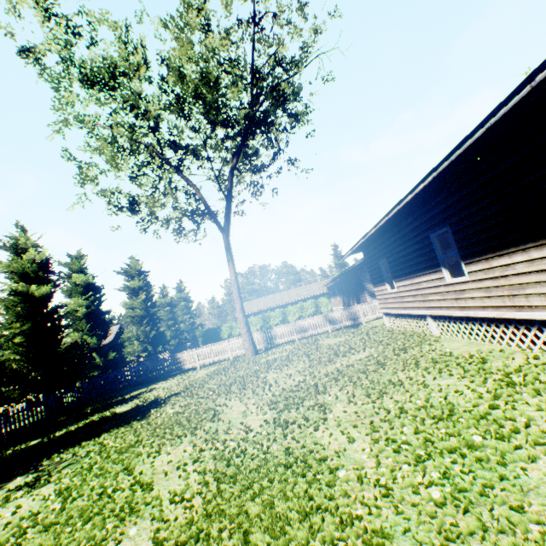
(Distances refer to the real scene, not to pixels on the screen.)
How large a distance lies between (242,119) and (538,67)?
1726 centimetres

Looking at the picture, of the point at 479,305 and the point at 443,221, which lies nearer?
the point at 479,305

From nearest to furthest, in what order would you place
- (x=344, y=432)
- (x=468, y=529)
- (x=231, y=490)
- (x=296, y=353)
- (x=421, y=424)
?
(x=468, y=529), (x=231, y=490), (x=421, y=424), (x=344, y=432), (x=296, y=353)

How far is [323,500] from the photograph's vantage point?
3367mm

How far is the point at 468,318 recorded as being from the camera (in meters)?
8.05

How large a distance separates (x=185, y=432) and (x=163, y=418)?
238 centimetres

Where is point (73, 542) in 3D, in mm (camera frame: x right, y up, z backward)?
(-2808, -3794, -3848)

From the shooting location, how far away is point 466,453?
357 centimetres

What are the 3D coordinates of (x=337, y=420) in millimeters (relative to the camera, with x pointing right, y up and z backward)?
(1289, -2946, -5465)

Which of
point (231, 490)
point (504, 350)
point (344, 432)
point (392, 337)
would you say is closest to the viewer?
point (231, 490)

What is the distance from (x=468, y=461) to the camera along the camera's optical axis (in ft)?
10.9

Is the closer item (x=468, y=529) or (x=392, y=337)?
(x=468, y=529)

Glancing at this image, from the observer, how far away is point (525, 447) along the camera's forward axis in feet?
10.8

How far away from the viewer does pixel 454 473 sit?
3252 millimetres

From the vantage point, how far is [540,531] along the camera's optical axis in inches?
91.2

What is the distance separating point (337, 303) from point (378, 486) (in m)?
35.3

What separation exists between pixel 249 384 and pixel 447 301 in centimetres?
755

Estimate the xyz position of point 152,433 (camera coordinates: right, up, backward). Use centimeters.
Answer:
(-337, -449, -762)

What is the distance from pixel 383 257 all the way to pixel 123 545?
1247cm

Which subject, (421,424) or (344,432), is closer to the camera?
(421,424)

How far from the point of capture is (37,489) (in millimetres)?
6141

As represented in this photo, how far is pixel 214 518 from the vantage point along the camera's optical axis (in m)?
3.58

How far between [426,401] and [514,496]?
2495 millimetres
